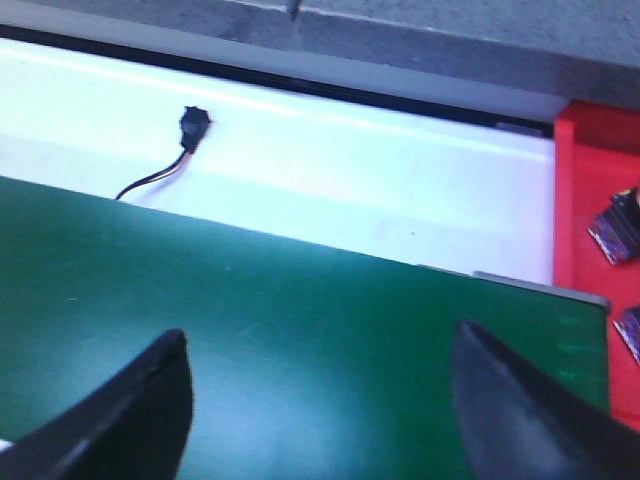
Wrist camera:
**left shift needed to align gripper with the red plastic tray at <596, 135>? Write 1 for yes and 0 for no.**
0

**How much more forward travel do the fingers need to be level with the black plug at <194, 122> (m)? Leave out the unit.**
0.314

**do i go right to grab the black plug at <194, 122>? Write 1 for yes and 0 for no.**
0

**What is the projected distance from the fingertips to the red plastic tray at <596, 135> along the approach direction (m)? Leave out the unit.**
0.288

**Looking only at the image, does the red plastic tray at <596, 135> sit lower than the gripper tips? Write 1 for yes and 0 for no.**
0

